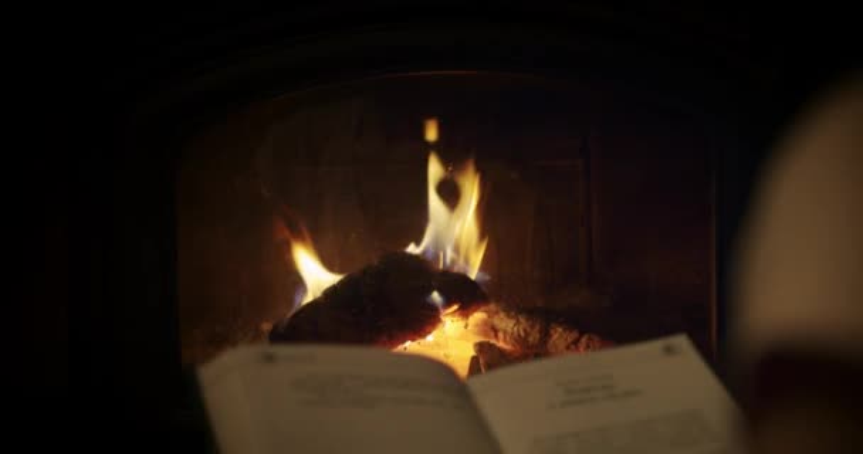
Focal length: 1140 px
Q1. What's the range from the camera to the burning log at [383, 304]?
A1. That's 118.5 centimeters.

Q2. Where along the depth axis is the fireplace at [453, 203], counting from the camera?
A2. 128.1 centimeters.

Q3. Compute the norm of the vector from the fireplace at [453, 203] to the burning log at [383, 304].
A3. Around 16.1 centimeters, point to point.

